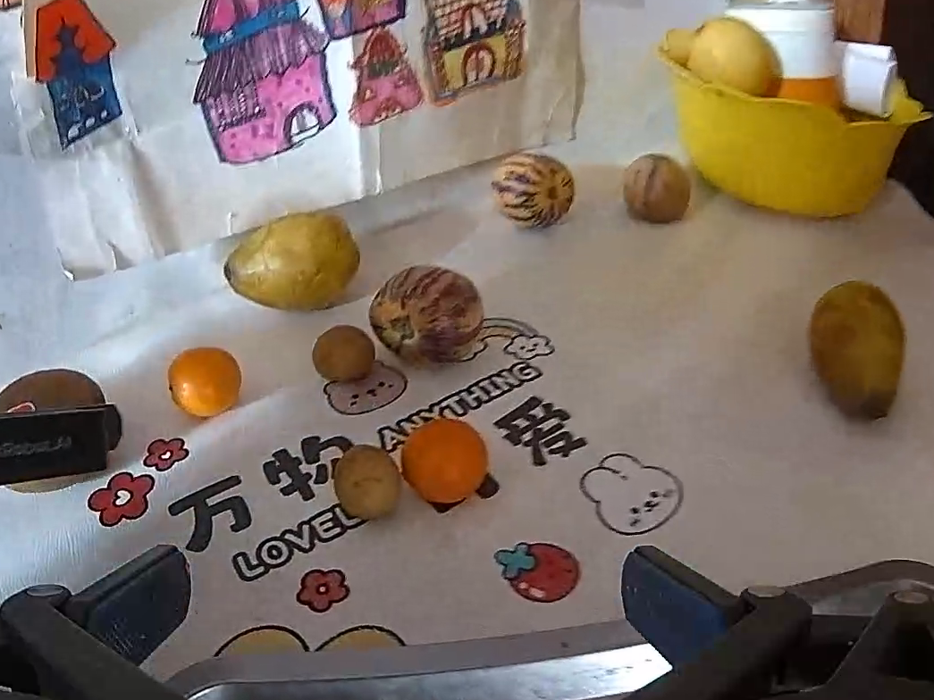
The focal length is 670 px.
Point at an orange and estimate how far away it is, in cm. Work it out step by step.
Location: (444, 454)
Endpoints: (415, 430), (475, 490)
Apparent size = √((475 - 415)² + (490 - 430)²) = 85 px
Real size ≈ 3.3 cm
Distance = focal length × real size / apparent size = 670 × 3.3 / 85 = 26.0 cm
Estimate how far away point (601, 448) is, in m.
0.277
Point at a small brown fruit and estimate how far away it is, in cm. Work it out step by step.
Location: (365, 475)
Endpoints: (367, 445), (367, 520)
Apparent size = 520 - 445 = 75 px
Real size ≈ 2.8 cm
Distance = focal length × real size / apparent size = 670 × 2.8 / 75 = 25.0 cm
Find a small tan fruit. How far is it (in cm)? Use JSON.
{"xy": [658, 185], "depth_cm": 40.5}
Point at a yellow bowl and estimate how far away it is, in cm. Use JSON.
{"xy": [772, 153], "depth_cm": 37.1}
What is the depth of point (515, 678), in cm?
19.3
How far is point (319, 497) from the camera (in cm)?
27.1
